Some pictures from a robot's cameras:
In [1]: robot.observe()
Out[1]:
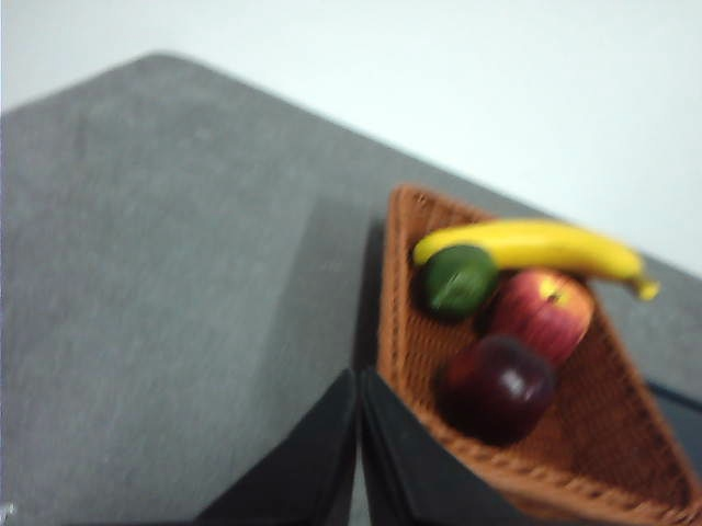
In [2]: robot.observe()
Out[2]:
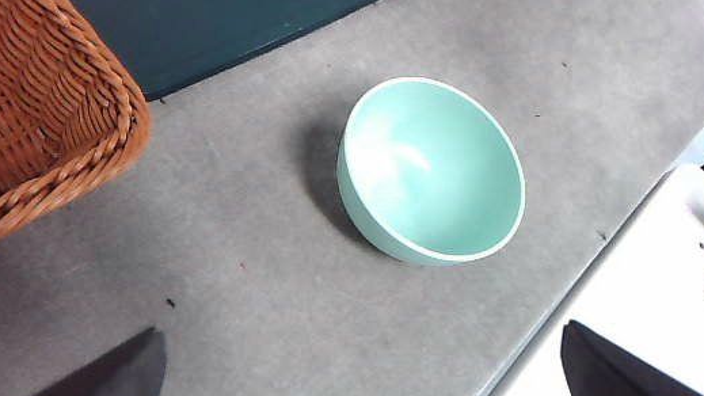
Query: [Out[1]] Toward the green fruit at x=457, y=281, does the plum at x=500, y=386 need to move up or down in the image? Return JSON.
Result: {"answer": "up"}
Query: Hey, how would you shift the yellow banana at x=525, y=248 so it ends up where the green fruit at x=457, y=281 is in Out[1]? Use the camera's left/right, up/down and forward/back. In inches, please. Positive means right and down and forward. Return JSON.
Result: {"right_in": -2.8, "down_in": 1.0, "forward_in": -2.3}
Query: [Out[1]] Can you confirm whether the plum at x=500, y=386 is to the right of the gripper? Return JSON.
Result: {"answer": true}
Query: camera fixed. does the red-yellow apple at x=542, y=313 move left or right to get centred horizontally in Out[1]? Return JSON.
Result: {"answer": "left"}
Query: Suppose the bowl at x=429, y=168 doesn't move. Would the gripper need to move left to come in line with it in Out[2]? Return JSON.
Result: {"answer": false}
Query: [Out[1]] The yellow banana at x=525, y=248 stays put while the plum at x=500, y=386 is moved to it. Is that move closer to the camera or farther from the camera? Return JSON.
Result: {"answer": "farther"}
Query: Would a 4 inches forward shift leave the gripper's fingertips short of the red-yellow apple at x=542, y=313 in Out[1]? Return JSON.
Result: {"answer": true}
